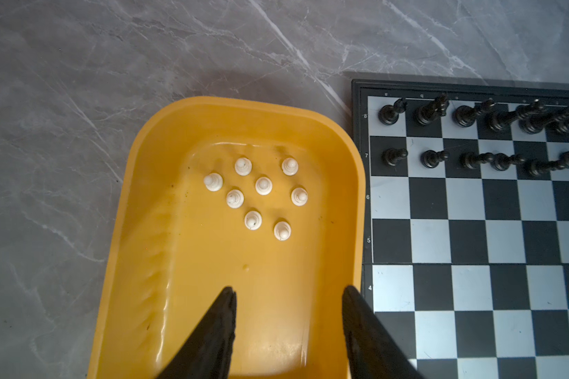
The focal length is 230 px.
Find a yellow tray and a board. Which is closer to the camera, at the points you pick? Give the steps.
Yellow tray: at (239, 104), depth ≈ 16.6 cm
Board: at (504, 251), depth ≈ 21.1 cm
Compare the depths: 16.6 < 21.1
Closer to the camera: yellow tray
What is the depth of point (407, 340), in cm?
19.6
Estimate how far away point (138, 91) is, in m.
0.229
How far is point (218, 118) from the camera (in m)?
0.185
